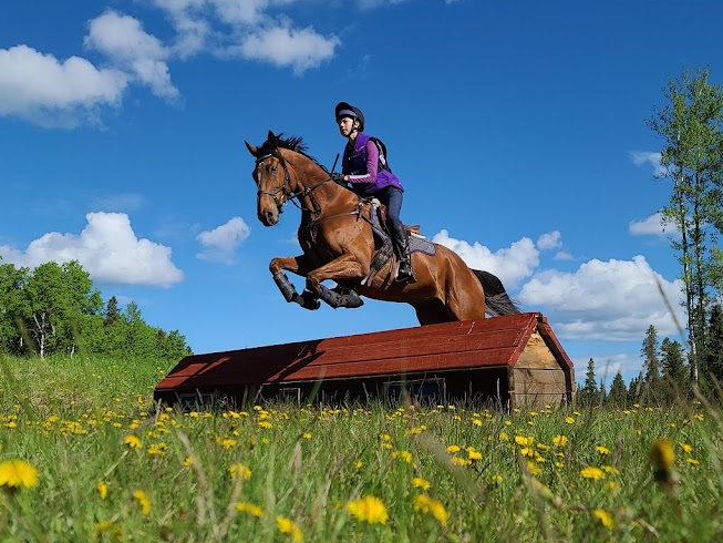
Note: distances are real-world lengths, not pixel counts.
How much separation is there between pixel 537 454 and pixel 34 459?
2.26 m

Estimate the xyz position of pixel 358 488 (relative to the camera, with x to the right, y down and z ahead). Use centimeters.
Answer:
(-1, 74, 234)

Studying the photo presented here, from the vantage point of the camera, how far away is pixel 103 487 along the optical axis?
205 cm

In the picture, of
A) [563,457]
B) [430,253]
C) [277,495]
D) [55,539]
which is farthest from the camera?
[430,253]

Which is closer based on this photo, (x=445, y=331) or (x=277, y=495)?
(x=277, y=495)

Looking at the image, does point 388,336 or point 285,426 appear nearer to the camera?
point 285,426

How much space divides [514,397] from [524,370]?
0.42m

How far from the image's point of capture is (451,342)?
31.3 feet

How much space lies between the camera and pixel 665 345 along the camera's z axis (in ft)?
15.4

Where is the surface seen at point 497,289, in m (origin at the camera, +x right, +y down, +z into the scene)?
(2.59, 0.35, 13.23)

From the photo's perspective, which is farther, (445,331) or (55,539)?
(445,331)

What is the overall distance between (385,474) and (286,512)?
2.15 ft

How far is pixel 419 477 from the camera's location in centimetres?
269

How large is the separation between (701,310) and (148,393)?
2292cm

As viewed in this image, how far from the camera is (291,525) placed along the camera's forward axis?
172cm

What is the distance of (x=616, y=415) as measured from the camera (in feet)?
19.5

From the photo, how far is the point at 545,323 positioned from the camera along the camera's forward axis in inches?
367

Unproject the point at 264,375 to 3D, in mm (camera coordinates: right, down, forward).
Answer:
(-1590, 1688, 11166)

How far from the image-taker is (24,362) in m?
19.2

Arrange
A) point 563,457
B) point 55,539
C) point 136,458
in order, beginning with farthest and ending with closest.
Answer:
point 563,457
point 136,458
point 55,539

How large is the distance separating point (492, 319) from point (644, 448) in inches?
226

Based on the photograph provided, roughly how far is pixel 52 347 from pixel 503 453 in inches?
3221

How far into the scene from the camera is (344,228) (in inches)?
391
